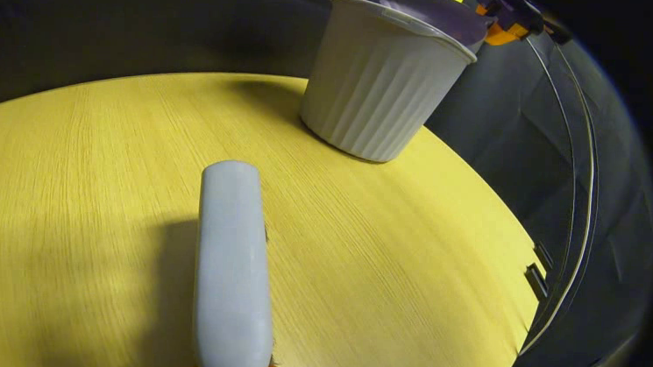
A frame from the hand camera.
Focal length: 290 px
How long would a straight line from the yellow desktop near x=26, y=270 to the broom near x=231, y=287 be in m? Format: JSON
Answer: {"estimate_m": 0.177}
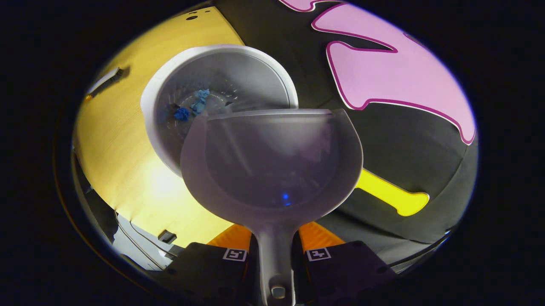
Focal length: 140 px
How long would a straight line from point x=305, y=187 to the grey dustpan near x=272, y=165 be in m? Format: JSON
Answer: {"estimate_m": 0.050}
